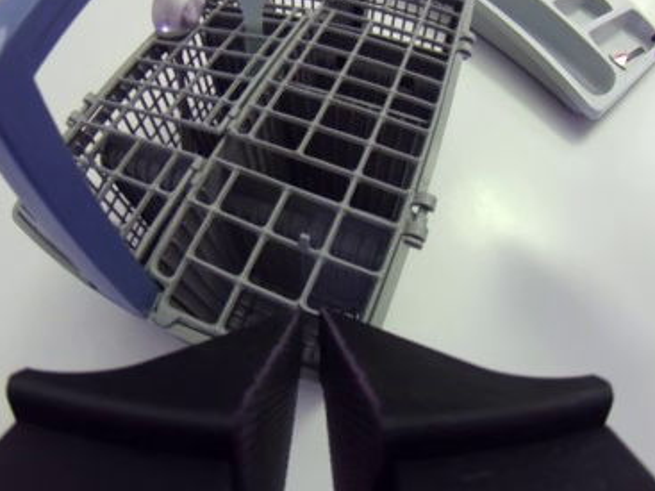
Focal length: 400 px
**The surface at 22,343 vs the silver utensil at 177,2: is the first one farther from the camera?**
yes

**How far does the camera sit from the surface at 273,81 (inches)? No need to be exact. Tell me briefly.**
The depth of the surface at 273,81 is 6 inches.

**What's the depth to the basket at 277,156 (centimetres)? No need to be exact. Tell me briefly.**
The depth of the basket at 277,156 is 14 centimetres.

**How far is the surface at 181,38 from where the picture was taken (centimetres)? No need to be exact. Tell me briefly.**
Measured from the camera, the surface at 181,38 is 17 centimetres away.

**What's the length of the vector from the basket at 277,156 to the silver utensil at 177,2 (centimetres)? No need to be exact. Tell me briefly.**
Straight-line distance, the basket at 277,156 to the silver utensil at 177,2: 10 centimetres.

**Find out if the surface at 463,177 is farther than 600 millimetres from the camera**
no

